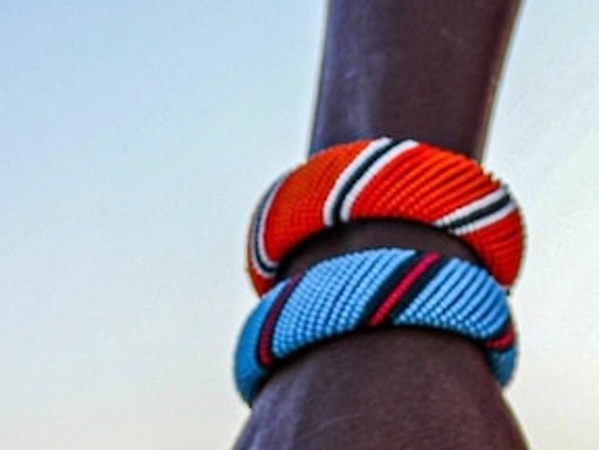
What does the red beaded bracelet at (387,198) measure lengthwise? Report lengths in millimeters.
73 millimeters
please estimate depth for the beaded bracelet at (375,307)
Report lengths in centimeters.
69 centimeters
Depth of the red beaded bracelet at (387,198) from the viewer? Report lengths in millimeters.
710 millimeters
